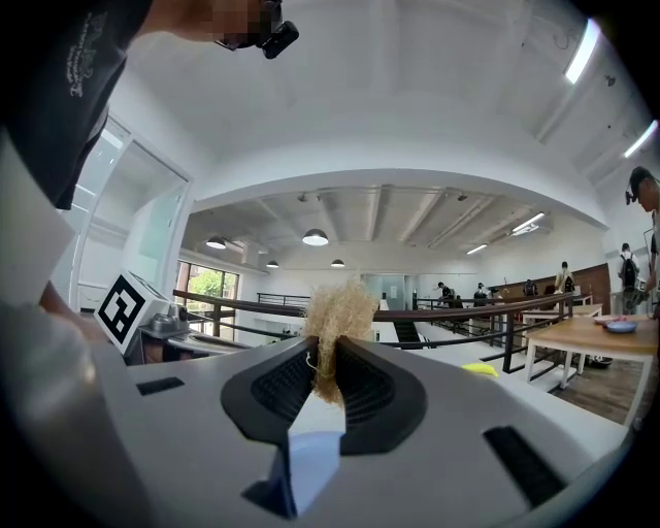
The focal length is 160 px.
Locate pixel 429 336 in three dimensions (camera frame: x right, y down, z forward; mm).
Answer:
(3081, 2325, 4089)

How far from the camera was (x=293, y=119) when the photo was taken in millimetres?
1617

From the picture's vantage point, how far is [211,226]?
467.0cm

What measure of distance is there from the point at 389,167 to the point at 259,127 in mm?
1945

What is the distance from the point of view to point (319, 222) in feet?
17.530

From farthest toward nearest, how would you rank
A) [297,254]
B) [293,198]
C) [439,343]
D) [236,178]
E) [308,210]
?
[297,254] → [308,210] → [293,198] → [236,178] → [439,343]

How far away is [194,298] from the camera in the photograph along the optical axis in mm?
1379

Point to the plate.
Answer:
[308,458]

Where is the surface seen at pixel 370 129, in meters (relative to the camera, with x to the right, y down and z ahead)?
(0.449, -1.463, 1.390)

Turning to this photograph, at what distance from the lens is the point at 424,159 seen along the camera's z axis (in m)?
1.201

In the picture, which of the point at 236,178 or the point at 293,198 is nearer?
the point at 236,178

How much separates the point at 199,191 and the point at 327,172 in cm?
182.0

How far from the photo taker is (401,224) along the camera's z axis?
5353 mm

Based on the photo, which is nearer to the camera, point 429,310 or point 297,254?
point 429,310

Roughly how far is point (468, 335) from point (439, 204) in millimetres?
3588

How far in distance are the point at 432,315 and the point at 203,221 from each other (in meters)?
6.313

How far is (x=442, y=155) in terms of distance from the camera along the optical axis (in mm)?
1181

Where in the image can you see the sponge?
(333, 316)

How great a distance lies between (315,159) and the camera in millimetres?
1415
